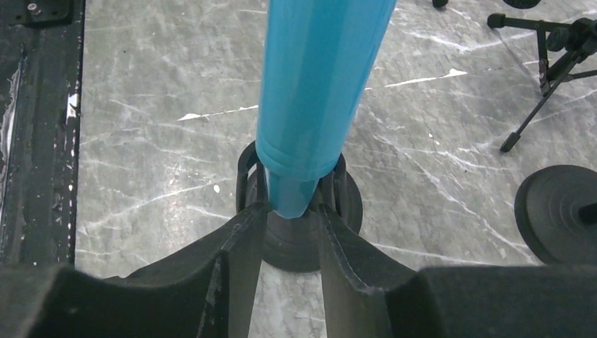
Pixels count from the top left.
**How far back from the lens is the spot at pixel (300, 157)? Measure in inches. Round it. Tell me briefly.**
The range from the camera to the spot at pixel (300, 157) is 5in.

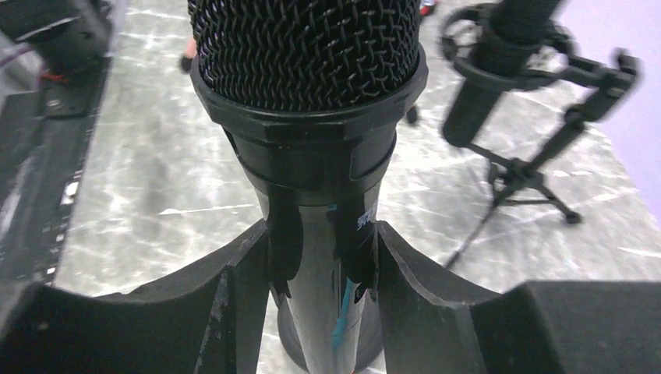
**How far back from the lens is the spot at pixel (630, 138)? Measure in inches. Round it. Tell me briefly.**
The range from the camera to the spot at pixel (630, 138) is 17in.

